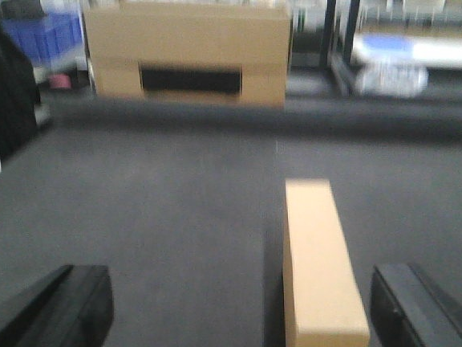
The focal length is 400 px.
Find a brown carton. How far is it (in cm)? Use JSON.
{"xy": [190, 51], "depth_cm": 92.6}
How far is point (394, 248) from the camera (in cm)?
62.1
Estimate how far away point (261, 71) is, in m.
0.951
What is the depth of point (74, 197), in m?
0.712
